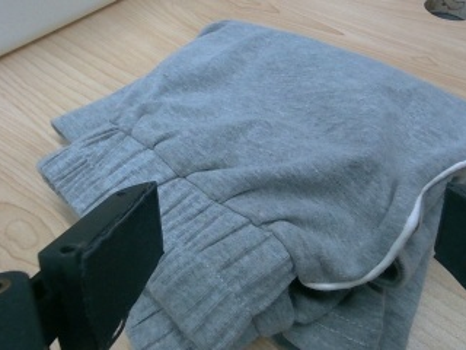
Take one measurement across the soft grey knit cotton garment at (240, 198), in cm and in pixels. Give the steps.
Physical size ≈ 23.5 cm
Opposite edges: (55, 124), (424, 272)
Apparent size = sqrt((424 - 55)^2 + (272 - 124)^2) = 398 px
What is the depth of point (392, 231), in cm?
11.8
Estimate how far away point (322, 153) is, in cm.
13.6
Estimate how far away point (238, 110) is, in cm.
18.9
